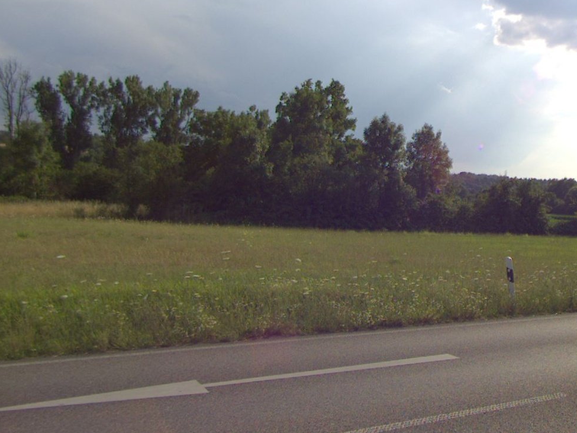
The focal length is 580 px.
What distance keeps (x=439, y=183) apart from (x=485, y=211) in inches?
225

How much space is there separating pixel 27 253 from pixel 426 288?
26.5 feet

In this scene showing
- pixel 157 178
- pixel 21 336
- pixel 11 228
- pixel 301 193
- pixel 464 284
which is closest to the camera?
pixel 21 336

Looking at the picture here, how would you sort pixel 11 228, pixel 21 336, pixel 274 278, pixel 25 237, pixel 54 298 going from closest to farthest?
1. pixel 21 336
2. pixel 54 298
3. pixel 274 278
4. pixel 25 237
5. pixel 11 228

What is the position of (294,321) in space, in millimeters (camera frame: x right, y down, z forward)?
(108, 1498, 8721)

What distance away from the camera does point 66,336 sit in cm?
772

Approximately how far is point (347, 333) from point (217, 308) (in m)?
2.06

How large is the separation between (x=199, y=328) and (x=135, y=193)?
36.8m

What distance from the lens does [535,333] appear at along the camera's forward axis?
7799 millimetres

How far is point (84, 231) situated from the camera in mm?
17370

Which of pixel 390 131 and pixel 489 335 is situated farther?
pixel 390 131

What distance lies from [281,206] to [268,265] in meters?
34.7

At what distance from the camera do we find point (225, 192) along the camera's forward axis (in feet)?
152

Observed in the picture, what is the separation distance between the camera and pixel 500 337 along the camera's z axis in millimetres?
7535

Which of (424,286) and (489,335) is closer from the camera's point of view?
(489,335)

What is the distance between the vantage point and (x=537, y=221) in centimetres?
5202

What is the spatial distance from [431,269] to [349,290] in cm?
301

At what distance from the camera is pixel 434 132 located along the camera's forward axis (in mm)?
54410

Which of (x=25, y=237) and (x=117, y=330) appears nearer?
(x=117, y=330)

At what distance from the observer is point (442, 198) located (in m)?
50.1

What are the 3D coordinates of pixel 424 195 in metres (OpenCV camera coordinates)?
(11.95, -1.79, 50.25)

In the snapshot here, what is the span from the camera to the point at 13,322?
26.8 ft

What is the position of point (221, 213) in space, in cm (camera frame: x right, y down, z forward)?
(-487, -21, 4538)
